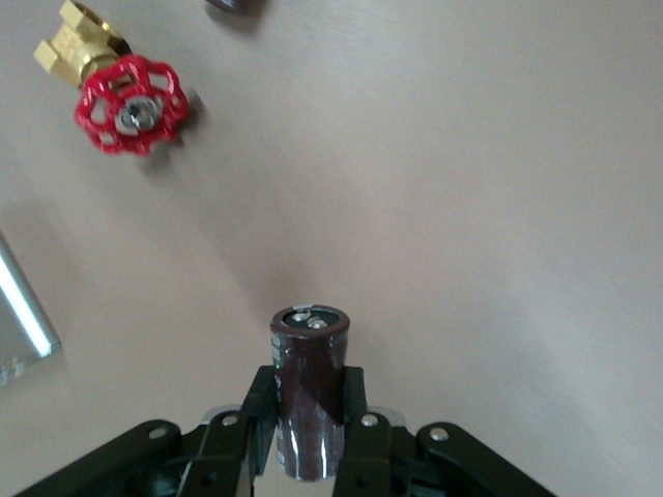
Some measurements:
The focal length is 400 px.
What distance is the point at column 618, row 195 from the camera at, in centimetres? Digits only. 19.2
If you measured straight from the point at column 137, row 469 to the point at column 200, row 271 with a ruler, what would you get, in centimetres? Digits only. 14.1
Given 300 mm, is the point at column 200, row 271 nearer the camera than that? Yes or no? yes
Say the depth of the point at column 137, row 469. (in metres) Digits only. 0.098
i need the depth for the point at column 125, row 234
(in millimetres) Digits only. 232
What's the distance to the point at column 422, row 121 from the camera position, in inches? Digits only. 7.8
